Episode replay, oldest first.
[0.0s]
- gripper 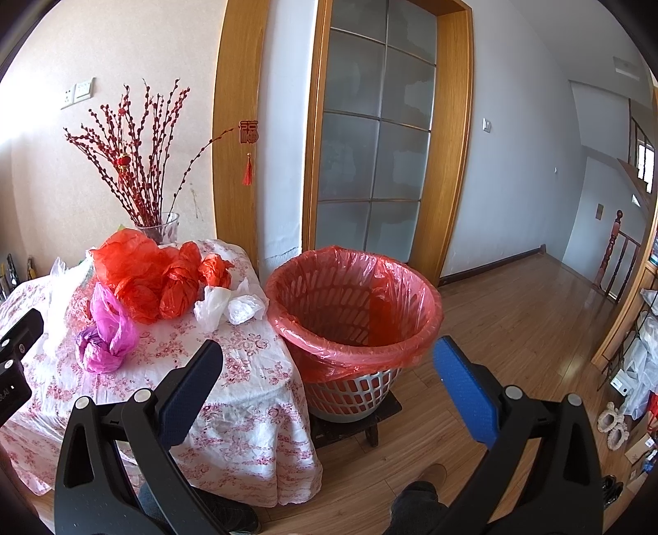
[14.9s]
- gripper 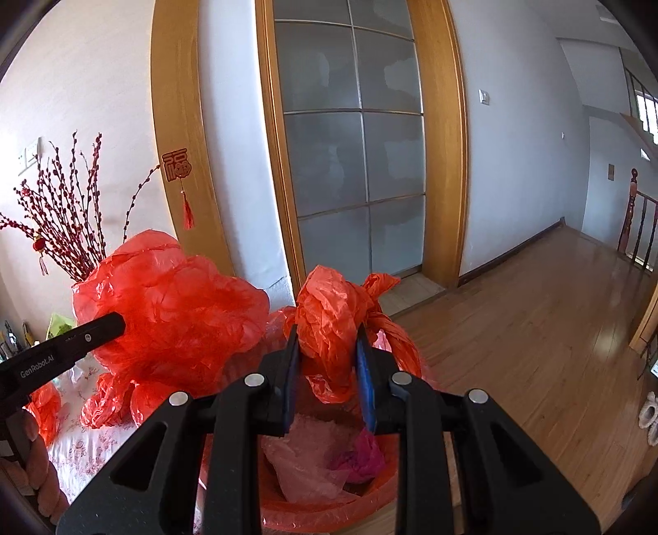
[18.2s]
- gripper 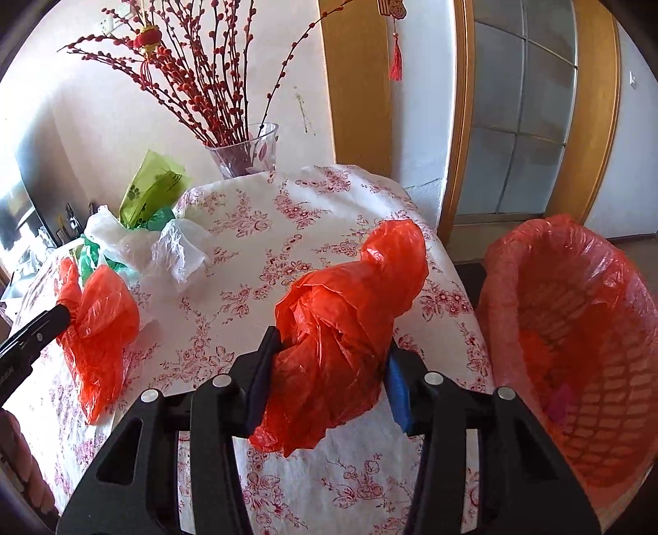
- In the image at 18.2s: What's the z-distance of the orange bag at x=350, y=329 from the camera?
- ~9.7 centimeters
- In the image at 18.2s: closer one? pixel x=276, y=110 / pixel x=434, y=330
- pixel x=434, y=330
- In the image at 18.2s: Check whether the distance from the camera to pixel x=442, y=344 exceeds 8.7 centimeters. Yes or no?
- yes
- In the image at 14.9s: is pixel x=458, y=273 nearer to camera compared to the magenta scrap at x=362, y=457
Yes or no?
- no
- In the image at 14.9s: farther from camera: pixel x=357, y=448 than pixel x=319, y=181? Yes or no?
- no
